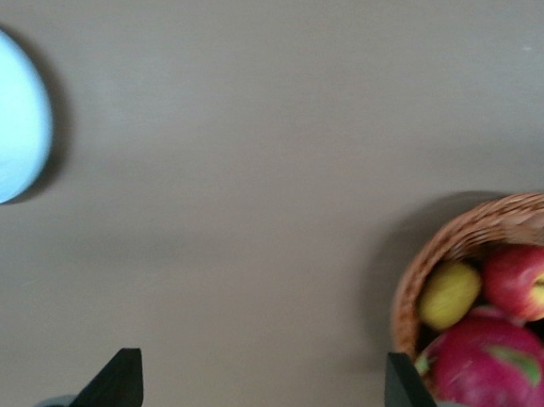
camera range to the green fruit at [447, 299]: 383 millimetres.
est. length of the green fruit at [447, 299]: 69 millimetres.
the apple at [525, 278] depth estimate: 366 millimetres.
